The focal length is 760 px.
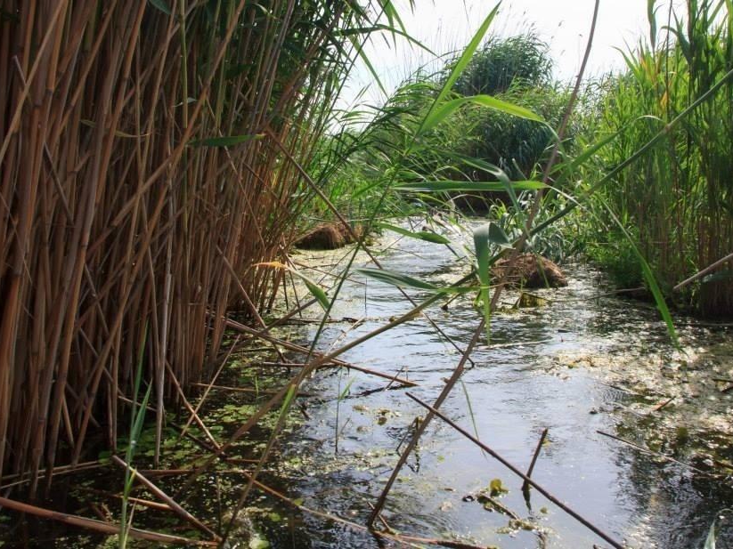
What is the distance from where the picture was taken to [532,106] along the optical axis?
914 centimetres

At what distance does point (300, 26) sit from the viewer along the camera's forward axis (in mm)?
2158

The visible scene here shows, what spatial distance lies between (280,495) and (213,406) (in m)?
0.70

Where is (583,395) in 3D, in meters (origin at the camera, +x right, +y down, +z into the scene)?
(0.71, 0.39, 2.47)

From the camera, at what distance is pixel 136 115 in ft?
5.15

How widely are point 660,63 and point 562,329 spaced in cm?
123

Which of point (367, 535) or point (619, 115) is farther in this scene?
point (619, 115)

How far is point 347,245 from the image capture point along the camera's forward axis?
633 cm

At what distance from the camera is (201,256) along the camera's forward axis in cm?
211

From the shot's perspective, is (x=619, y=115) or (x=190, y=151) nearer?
(x=190, y=151)

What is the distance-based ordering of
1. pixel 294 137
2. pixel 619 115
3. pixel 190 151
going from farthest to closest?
pixel 619 115 → pixel 294 137 → pixel 190 151

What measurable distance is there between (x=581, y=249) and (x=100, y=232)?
402cm

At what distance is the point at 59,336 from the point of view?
1544 millimetres

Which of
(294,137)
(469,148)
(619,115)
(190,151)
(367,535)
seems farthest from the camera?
(469,148)

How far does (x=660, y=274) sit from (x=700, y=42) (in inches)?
44.7

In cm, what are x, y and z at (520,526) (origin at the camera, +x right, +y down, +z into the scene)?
(33, 54, 161)

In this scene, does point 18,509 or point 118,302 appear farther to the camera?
point 118,302

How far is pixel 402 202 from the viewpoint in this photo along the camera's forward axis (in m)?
3.38

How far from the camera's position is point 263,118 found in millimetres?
1971

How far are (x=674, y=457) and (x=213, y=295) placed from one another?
1.40 meters

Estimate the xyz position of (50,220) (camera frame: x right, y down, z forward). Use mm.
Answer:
(-619, -106, 1487)

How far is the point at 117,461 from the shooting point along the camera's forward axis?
68.0 inches

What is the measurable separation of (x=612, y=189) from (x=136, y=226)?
3.23 meters
